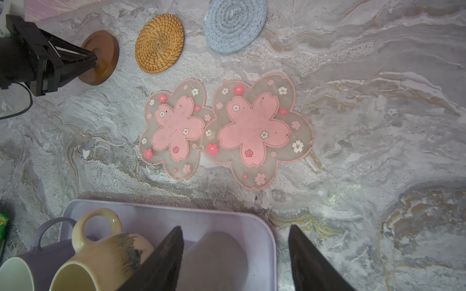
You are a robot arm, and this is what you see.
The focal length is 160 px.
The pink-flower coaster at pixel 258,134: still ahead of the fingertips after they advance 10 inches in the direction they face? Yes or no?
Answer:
no
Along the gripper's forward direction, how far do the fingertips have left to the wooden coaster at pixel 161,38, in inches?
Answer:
Measured along the approach axis, the fingertips are short of the wooden coaster at pixel 161,38 by 11 inches.
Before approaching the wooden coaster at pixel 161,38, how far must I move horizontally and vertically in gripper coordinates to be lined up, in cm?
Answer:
The sideways and vertical offset from the gripper's axis to the wooden coaster at pixel 161,38 is 13 centimeters to the left and 11 centimeters up.
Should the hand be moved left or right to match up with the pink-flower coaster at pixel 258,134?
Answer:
Horizontally, the pink-flower coaster at pixel 258,134 is offset from the gripper to the right.
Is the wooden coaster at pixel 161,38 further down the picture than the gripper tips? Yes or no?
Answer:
No.
